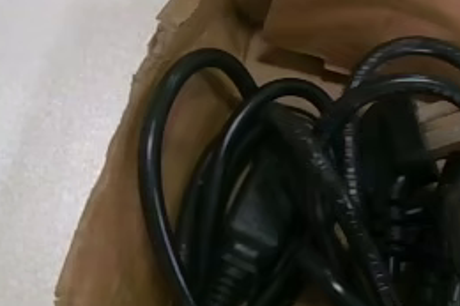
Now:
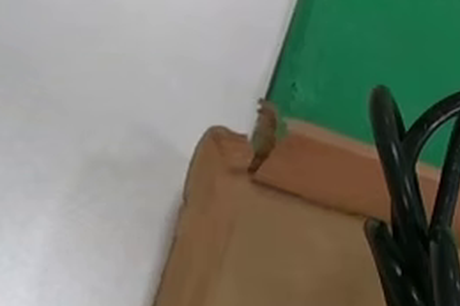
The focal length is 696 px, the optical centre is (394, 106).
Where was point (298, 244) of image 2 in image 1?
out of view
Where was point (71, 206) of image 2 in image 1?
out of view
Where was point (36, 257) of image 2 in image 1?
out of view
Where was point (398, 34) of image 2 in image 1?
out of view
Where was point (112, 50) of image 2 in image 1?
out of view
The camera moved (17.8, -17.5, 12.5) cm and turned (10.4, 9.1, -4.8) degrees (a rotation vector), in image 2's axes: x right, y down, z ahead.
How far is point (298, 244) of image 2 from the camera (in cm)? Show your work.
In image 1: out of view, so can't triangulate
Depth by eye ~ 33.6 cm
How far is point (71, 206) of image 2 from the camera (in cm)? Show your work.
In image 1: out of view, so can't triangulate
Depth by eye ~ 30.7 cm
